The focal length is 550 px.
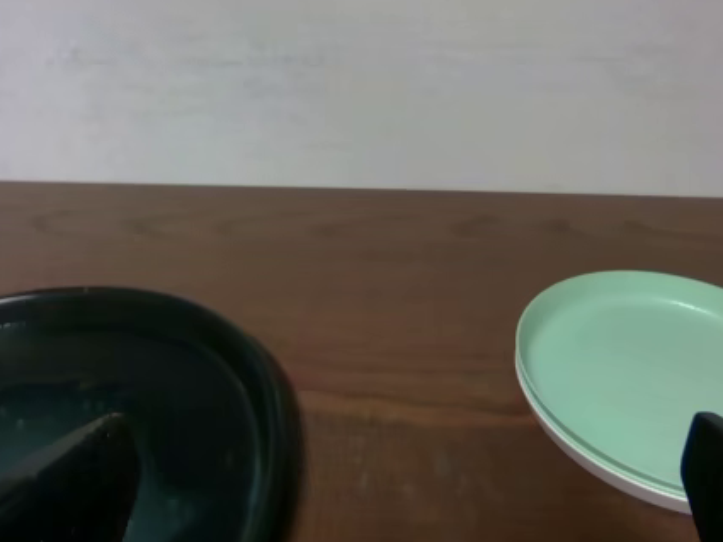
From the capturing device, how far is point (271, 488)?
28.1cm

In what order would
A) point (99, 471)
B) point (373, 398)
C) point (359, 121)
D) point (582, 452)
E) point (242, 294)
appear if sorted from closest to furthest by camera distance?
point (99, 471) → point (582, 452) → point (373, 398) → point (242, 294) → point (359, 121)

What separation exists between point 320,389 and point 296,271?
0.501ft

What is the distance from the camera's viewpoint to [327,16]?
0.538 metres

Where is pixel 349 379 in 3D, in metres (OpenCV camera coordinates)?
(-0.007, 0.071, 0.362)

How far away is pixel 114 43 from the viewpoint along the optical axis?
575 mm

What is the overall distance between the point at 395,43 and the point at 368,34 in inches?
1.11

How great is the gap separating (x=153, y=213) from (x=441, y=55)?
1.117ft

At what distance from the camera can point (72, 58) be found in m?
0.593

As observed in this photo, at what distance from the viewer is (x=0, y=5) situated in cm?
57.7

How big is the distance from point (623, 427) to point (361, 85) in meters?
0.415

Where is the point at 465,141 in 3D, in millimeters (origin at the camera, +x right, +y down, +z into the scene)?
(112, -139, 584)

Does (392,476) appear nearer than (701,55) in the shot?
Yes

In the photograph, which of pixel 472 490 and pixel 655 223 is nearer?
pixel 472 490

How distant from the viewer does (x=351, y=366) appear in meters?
0.372

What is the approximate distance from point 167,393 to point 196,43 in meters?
0.370

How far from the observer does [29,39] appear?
1.936 ft

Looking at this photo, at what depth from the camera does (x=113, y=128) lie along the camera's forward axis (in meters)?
0.629

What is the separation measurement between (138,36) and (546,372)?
51.0 centimetres

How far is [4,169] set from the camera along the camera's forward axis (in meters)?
0.682

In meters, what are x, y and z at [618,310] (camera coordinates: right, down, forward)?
(0.181, 0.028, 0.377)

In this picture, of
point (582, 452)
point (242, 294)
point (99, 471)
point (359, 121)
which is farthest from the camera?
point (359, 121)
